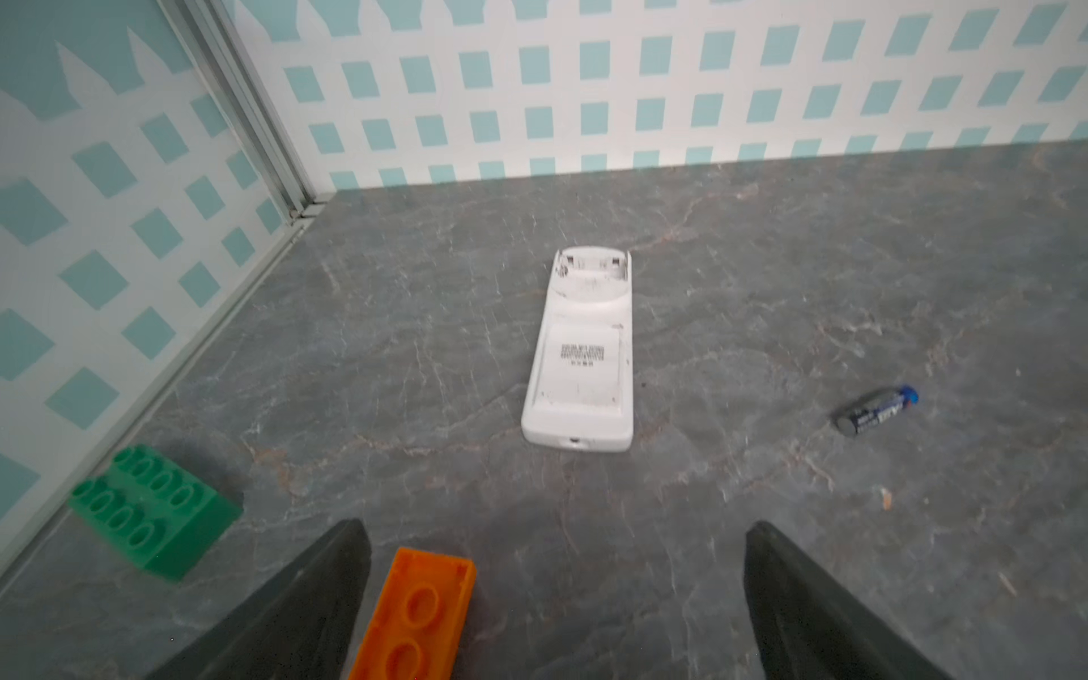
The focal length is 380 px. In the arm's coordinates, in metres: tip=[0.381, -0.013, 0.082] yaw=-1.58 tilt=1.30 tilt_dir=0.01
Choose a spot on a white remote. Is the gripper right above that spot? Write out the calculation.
White remote: at (579, 400)
Where the gripper would land: (559, 626)
Gap right in the image ≈ 0.014 m
Gap up in the image ≈ 0.083 m
Image right, in the arm's axes = (cos(yaw), sin(yaw)) = (cos(-1.58), sin(-1.58)) = (-0.009, -1.000)
Image up, in the arm's axes = (-sin(yaw), cos(yaw)) = (1.000, -0.009)
Move = gap right × image right + gap up × image up = 0.014 × (-0.009, -1.000) + 0.083 × (1.000, -0.009) = (0.083, -0.015) m
New position = tip + move = (0.381, -0.013) + (0.083, -0.015) = (0.464, -0.028) m
Length of the move = √(0.083² + (-0.015)²) = 0.084 m
Lined up (within 0.02 m)? 0.084 ≥ 0.02, so no
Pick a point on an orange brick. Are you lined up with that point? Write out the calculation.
Orange brick: at (417, 621)
Where the gripper would land: (559, 626)
Gap right in the image ≈ -0.050 m
Gap up in the image ≈ 0.000 m
Image right, in the arm's axes = (cos(yaw), sin(yaw)) = (cos(-1.58), sin(-1.58)) = (-0.009, -1.000)
Image up, in the arm's axes = (-sin(yaw), cos(yaw)) = (1.000, -0.009)
Move = gap right × image right + gap up × image up = -0.050 × (-0.009, -1.000) + 0.000 × (1.000, -0.009) = (0.000, 0.050) m
New position = tip + move = (0.381, -0.013) + (0.000, 0.050) = (0.381, 0.037) m
Length of the move = √(0.000² + 0.050²) = 0.050 m
Lined up (within 0.02 m)? 0.050 ≥ 0.02, so no
